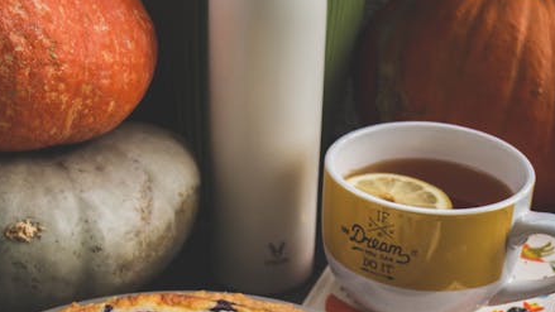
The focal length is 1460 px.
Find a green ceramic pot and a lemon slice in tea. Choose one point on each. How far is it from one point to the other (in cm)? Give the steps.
Green ceramic pot: pixel (190, 38), depth ≈ 88.0 cm
Lemon slice in tea: pixel (401, 190), depth ≈ 81.9 cm
Gap across the image ≈ 15.6 cm
Depth gap = 88.0 - 81.9 = 6.1 cm
Total distance = √(gap across the image² + depth gap²) = √(15.6² + 6.1²) = 16.8 cm
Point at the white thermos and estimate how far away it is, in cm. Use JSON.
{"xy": [266, 81], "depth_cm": 82.1}
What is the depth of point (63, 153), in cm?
83.2
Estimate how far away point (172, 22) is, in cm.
87.5
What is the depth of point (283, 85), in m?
0.824
